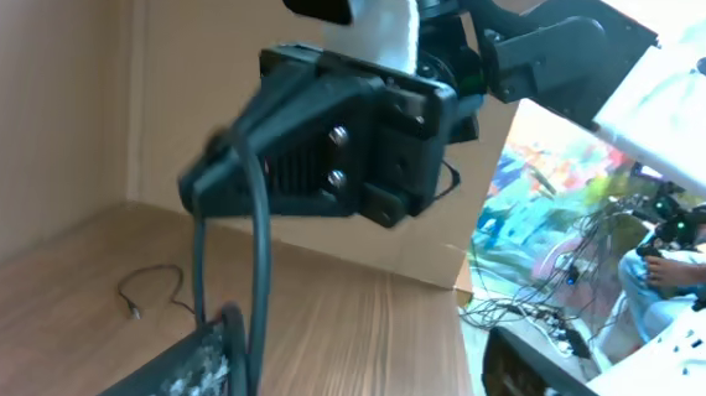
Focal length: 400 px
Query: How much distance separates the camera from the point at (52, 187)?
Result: 0.737 metres
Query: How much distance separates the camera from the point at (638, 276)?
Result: 1.590 metres
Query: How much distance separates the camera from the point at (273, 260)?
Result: 0.862 metres
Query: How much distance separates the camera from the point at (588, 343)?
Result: 2.312 metres
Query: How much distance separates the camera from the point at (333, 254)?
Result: 0.940 metres
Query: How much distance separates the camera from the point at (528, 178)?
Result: 2.437 metres
